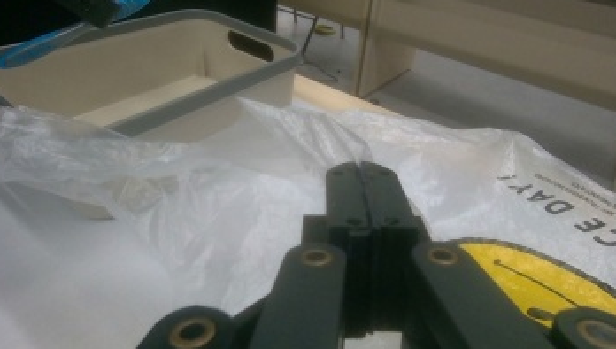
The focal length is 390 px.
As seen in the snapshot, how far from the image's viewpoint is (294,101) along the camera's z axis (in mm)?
530

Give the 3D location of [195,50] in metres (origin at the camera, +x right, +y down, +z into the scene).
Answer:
(-0.150, -0.167, 0.520)

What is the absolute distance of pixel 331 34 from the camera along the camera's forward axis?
268.7 cm

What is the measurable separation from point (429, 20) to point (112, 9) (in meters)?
1.477

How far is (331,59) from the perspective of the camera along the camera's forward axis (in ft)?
7.759

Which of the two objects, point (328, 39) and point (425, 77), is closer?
point (425, 77)

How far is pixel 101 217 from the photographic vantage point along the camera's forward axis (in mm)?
328

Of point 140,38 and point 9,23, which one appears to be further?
point 9,23

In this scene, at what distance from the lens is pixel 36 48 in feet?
0.929

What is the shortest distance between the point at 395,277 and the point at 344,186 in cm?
3.0

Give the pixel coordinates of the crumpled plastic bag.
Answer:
(241, 176)

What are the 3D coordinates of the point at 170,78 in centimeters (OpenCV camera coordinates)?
(-18.1, -12.6, 51.3)

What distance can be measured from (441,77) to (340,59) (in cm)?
61.8

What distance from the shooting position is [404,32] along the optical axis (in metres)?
1.617

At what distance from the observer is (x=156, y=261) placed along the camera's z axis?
0.974ft

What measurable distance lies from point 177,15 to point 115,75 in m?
0.107

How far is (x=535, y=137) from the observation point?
176.2 cm

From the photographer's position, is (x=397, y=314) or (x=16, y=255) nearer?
(x=397, y=314)
